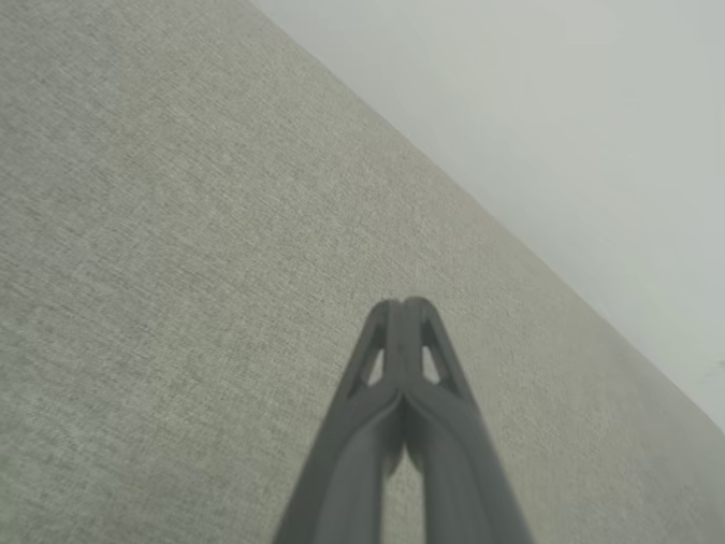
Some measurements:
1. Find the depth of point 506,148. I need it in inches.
approx. 25.4 inches
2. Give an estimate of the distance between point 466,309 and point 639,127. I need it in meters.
approx. 0.425 meters
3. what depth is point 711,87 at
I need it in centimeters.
approx. 55.5 centimeters
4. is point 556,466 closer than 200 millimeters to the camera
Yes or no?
no
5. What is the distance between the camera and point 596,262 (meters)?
approx. 0.729 meters
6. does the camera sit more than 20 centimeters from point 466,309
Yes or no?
yes
